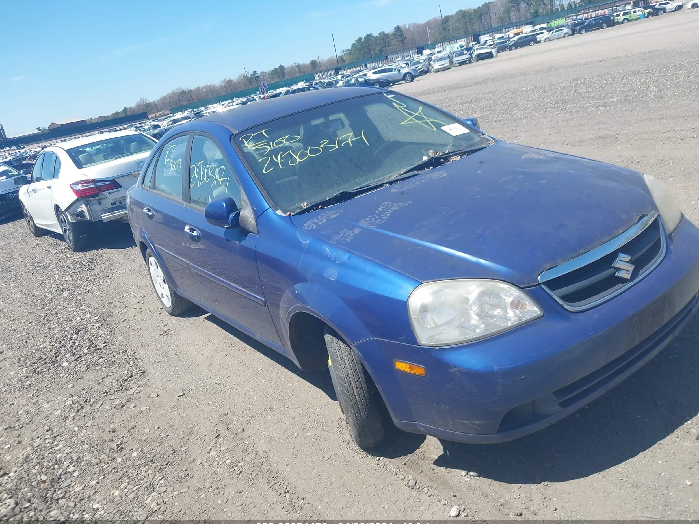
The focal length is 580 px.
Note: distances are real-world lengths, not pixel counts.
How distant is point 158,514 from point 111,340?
2.98 metres

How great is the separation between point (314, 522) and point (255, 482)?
52 cm

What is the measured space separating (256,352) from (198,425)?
964 millimetres

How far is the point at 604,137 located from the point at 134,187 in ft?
22.4

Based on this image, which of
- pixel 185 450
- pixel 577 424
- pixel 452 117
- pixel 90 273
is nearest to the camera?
pixel 577 424

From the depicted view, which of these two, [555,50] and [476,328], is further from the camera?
[555,50]

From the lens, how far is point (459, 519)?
8.44 ft

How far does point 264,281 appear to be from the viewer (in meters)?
3.44

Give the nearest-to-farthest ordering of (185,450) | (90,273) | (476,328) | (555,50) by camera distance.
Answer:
(476,328) < (185,450) < (90,273) < (555,50)

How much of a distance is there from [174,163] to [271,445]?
2493mm

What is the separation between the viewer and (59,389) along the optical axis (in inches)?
189

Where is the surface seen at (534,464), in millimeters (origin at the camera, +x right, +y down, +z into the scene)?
(904, 992, 2816)

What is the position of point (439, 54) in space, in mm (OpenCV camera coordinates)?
(9510, -21995, 61185)

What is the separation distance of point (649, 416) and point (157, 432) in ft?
9.73

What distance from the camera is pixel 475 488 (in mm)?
2749

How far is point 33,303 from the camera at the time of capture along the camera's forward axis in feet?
24.8

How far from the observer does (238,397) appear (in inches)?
160

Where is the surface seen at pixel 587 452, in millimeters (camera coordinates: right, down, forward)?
(1157, 925, 2799)

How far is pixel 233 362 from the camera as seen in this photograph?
4597 mm

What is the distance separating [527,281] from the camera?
8.12ft

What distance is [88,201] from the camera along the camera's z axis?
8.96m

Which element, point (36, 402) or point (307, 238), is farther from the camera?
point (36, 402)
